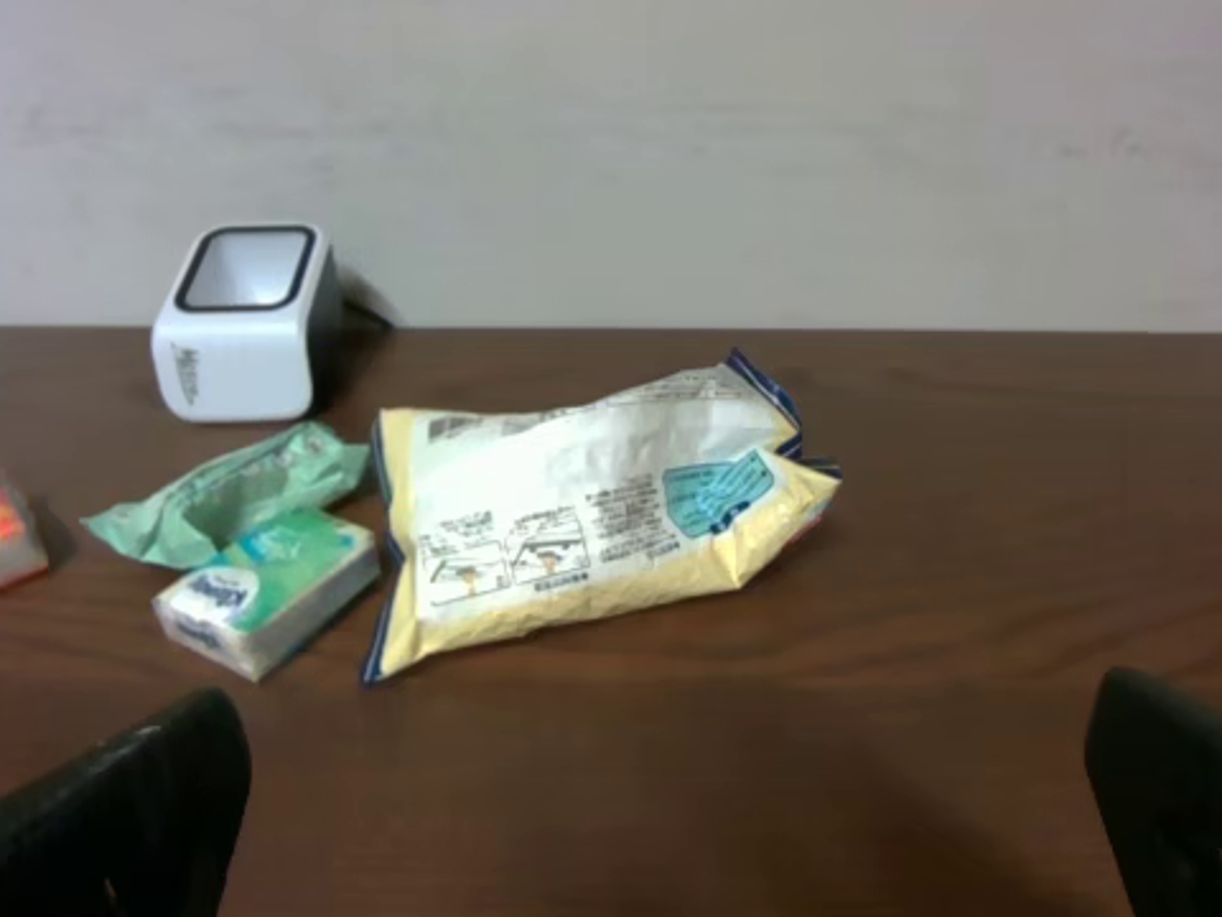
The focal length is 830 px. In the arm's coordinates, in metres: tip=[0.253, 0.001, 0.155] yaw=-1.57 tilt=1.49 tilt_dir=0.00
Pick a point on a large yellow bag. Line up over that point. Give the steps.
Large yellow bag: pixel (584, 520)
Spot straight below the gripper: below the image
Gap right in the image ≈ -0.029 m
Gap up in the image ≈ 0.208 m
Image right, in the arm's axes = (cos(yaw), sin(yaw)) = (cos(-1.57), sin(-1.57)) = (0.001, -1.000)
Image up, in the arm's axes = (-sin(yaw), cos(yaw)) = (1.000, 0.001)
Move = gap right · image right + gap up · image up = -0.029 · (0.001, -1.000) + 0.208 · (1.000, 0.001) = (0.208, 0.029) m
Goal = tip + move = (0.253, 0.001) + (0.208, 0.029) = (0.461, 0.030) m
Length of the move = √(0.208² + 0.029²) = 0.210 m
Already lined up (within 0.02 m)? 0.210 ≥ 0.02, so no
